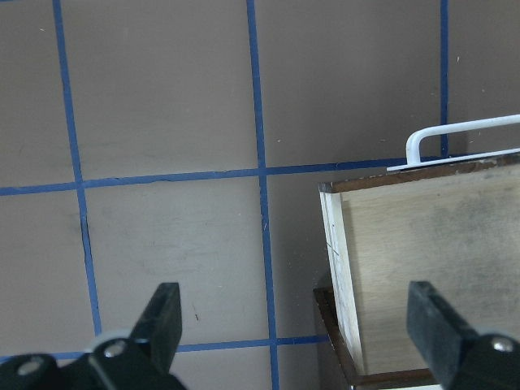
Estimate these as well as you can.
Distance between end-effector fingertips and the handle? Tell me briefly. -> 287 mm from the fingertips.
